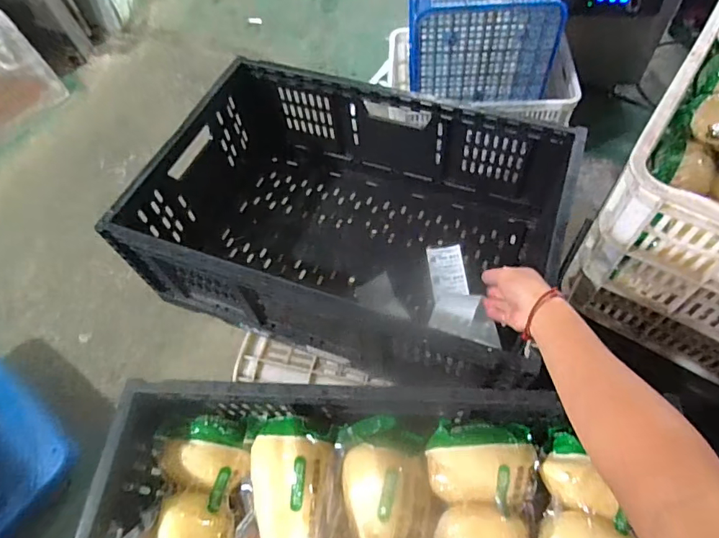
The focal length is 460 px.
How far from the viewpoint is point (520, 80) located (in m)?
1.302

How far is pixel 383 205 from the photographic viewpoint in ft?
2.863

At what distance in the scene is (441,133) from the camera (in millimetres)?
750

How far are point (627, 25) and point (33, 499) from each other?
204.8 cm

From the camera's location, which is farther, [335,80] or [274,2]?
[274,2]

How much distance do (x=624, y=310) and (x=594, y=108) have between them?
3.921 ft

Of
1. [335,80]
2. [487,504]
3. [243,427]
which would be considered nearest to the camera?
[487,504]

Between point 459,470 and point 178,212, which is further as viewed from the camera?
point 178,212

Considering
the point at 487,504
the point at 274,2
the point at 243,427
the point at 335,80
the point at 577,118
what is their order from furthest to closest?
the point at 274,2 → the point at 577,118 → the point at 335,80 → the point at 243,427 → the point at 487,504

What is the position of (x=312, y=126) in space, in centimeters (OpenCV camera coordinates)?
(-8.8, -26.8, 86.6)

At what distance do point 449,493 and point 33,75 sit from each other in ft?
6.997

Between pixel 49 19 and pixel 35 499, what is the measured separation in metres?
1.817

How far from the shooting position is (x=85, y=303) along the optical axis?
153.2 centimetres

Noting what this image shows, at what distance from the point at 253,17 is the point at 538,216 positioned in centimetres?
176.3

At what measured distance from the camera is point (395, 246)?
83.3cm

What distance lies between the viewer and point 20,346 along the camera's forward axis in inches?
57.34

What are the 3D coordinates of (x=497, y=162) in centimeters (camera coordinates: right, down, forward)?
(23.2, -17.9, 76.0)

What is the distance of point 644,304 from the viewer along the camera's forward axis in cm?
64.4

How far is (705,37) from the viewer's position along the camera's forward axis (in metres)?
0.593

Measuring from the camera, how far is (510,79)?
4.279 ft

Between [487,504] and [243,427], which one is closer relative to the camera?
[487,504]

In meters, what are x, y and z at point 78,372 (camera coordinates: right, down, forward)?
(-0.825, 0.302, 1.411)

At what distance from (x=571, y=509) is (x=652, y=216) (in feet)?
1.112
